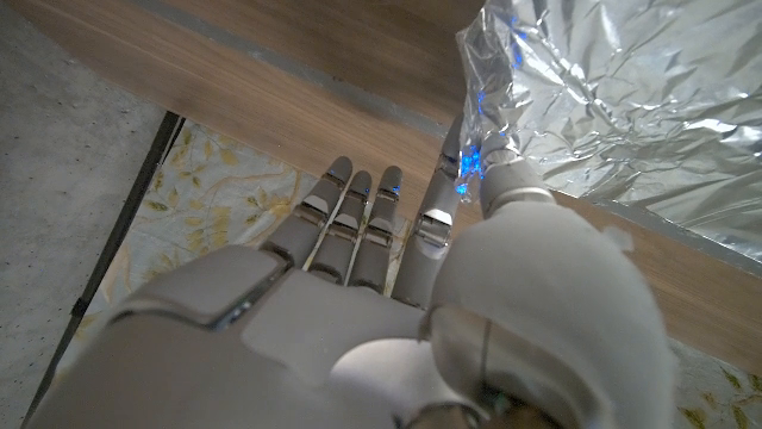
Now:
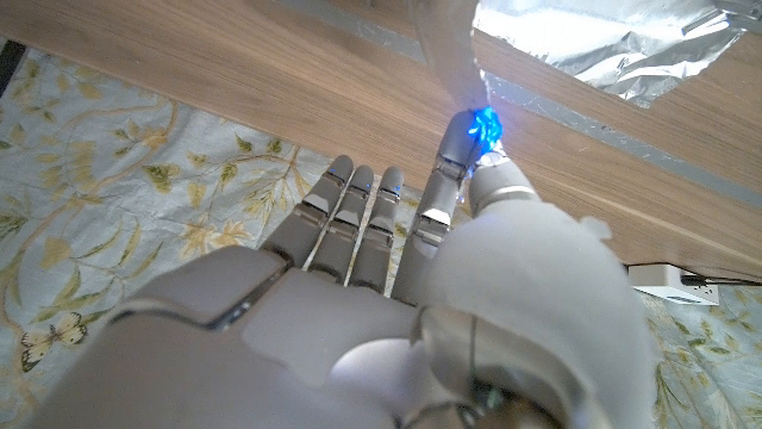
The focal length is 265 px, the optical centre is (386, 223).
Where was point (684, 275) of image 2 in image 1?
out of view
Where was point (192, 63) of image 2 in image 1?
[331, 157]
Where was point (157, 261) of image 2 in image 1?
hidden
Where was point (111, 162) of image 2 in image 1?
[242, 228]
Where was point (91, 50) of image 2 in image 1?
[238, 131]
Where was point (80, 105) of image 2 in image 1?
[220, 171]
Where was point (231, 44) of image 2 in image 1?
[382, 157]
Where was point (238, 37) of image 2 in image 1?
[394, 155]
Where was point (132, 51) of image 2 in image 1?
[276, 139]
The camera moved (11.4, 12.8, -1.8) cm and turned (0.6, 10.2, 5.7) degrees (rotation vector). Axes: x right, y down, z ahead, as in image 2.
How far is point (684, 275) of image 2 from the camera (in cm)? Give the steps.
In image 1: out of view, so can't triangulate
Estimated depth: about 53.3 cm
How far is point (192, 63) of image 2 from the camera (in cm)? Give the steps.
In image 1: (331, 157)
Lens distortion: small, but non-square pixels can throw off triangulation
Estimated depth: about 34.7 cm
